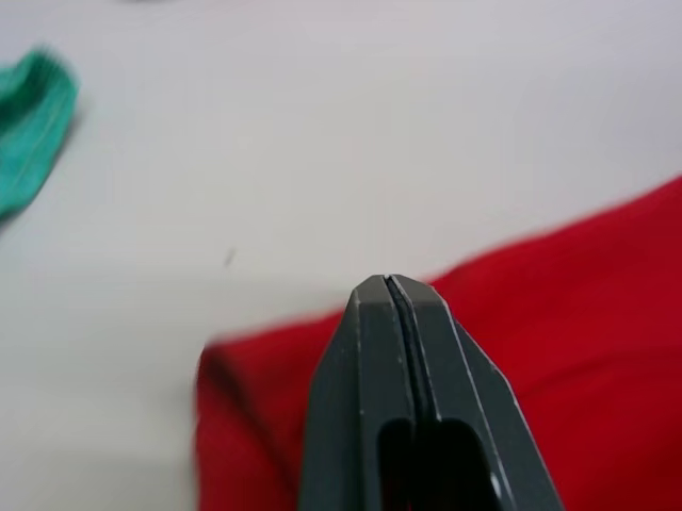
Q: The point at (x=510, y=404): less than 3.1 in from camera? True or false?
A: True
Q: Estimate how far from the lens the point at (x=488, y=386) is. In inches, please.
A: 2.4 in
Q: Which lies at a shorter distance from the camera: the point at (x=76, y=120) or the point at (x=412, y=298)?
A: The point at (x=412, y=298)
